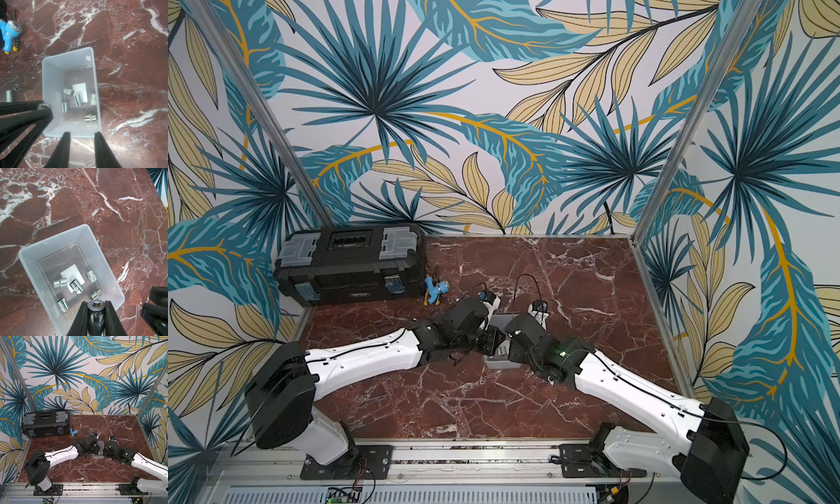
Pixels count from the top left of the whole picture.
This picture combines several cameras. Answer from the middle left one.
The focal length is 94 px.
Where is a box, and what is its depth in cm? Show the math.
Position in the image: (27, 261)
Endpoints: (38, 295), (106, 260)
Span in the image = sqrt((106 - 38)**2 + (295 - 260)**2) = 76 px
Real span ~ 11.0 cm
Depth = focal length * real span / span in the image = 94 * 11.0 / 76 = 13.6 cm
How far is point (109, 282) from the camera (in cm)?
18.3
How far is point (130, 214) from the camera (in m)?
0.324
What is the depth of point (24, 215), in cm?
19.3
